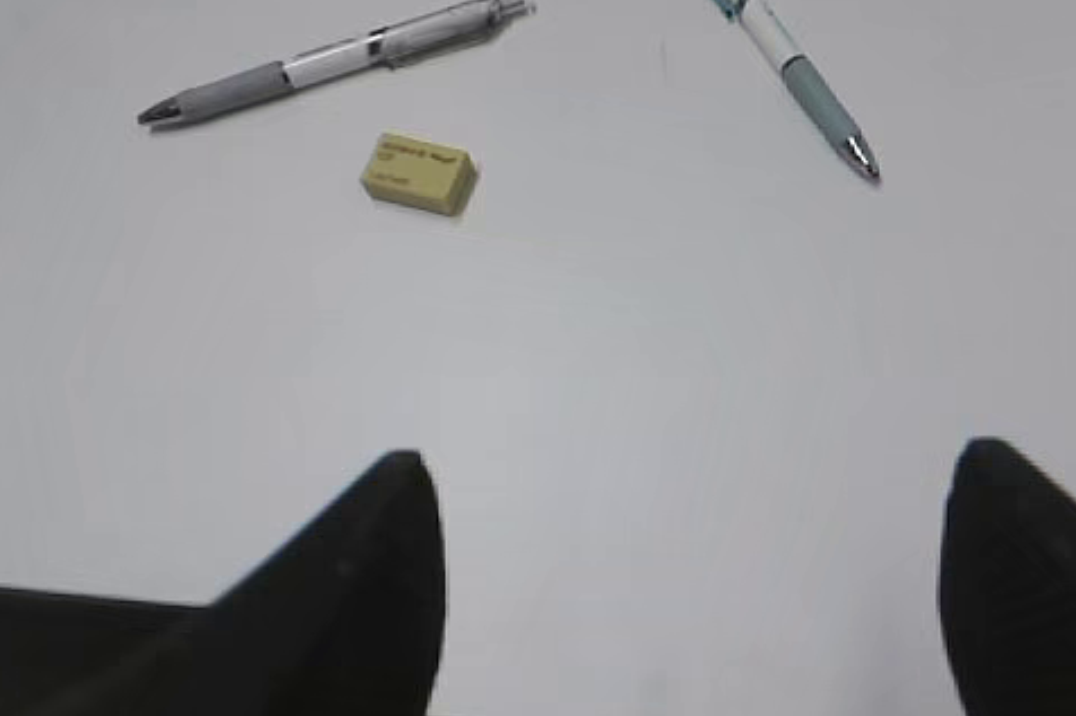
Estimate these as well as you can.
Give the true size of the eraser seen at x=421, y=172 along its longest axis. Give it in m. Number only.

0.037

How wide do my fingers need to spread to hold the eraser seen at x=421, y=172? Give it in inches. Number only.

0.9

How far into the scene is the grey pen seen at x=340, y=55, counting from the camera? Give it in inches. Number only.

16.1

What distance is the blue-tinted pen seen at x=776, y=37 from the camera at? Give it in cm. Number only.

40.8

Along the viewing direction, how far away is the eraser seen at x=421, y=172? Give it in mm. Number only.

383

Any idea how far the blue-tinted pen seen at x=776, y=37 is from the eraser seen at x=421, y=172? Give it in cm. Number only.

13.7

